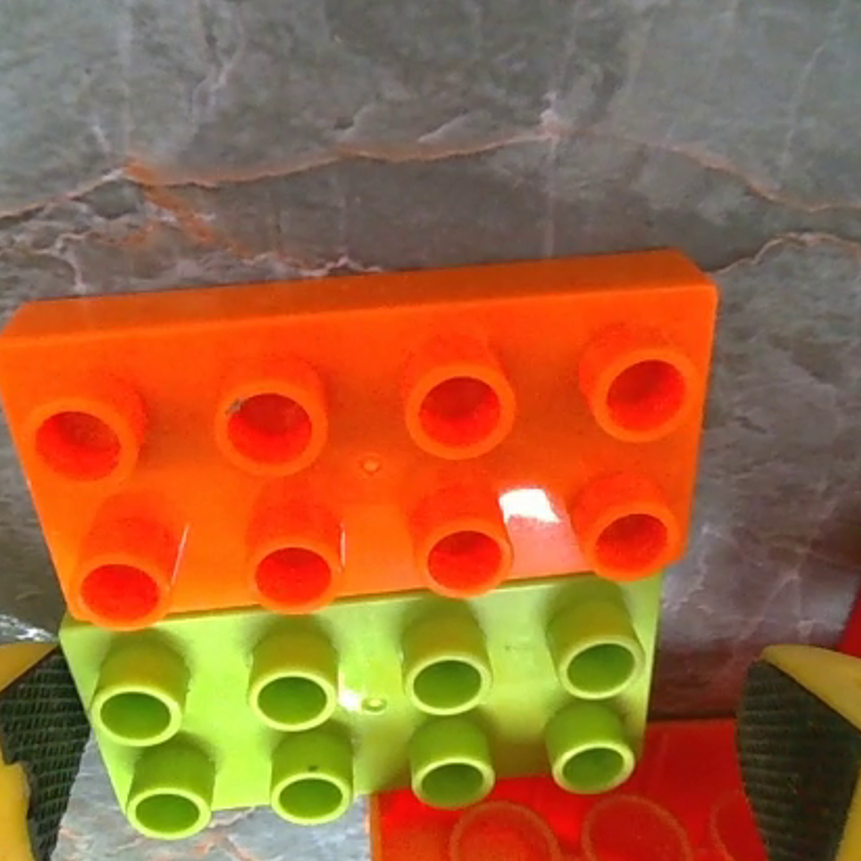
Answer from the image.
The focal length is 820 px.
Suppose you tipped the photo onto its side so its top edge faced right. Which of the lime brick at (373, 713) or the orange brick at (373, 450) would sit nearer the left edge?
the lime brick
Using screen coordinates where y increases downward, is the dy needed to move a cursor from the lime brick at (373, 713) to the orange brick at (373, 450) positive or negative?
negative
